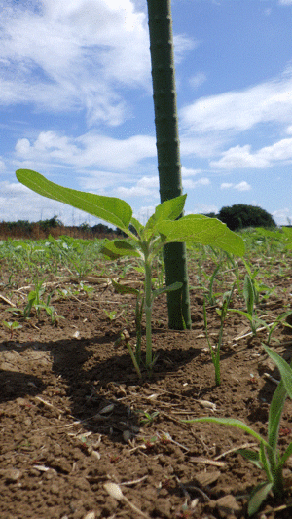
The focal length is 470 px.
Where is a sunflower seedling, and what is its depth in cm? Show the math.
Location: (142, 234)
Edge pixels: (16, 173), (239, 255)
Apparent size = √((239 - 16)² + (255 - 173)²) = 238 px
Real size ≈ 13.4 cm
Distance from the camera = focal length × real size / apparent size = 470 × 13.4 / 238 = 26.5 cm
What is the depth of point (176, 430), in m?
0.240
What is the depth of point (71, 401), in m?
0.273
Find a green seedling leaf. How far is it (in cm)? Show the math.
Location: (79, 199)
Edge pixels: (16, 174), (130, 218)
Apparent size = √((130 - 16)² + (218 - 174)²) = 122 px
Real size ≈ 6.8 cm
Distance from the camera = focal length × real size / apparent size = 470 × 6.8 / 122 = 26.2 cm
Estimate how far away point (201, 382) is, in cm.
27.8
